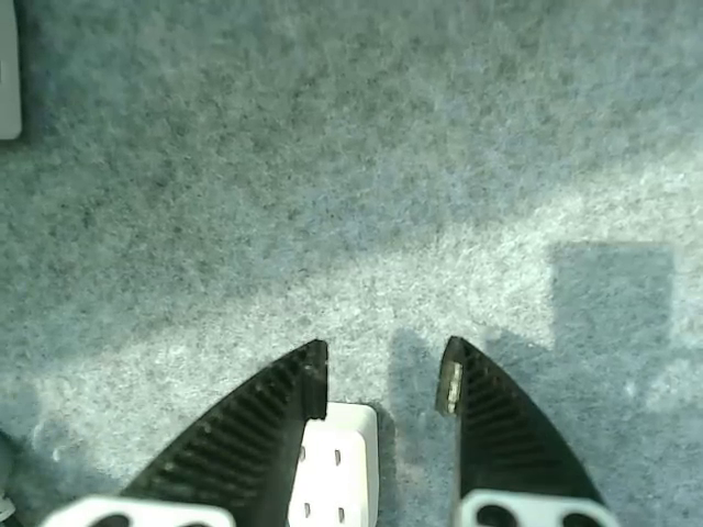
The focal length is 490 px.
**Estimate depth: the white outlet socket at (x=333, y=461). A rough figure will do.**
6 inches

**What distance separates the spot at (x=543, y=78) from the camera? A rough figure will do.**
6 inches

**Out of the spot at (x=276, y=147) and the spot at (x=53, y=399), which is closer in?**
the spot at (x=276, y=147)

**Which object has the greater depth, the spot at (x=567, y=436) or the spot at (x=70, y=74)?**
the spot at (x=567, y=436)

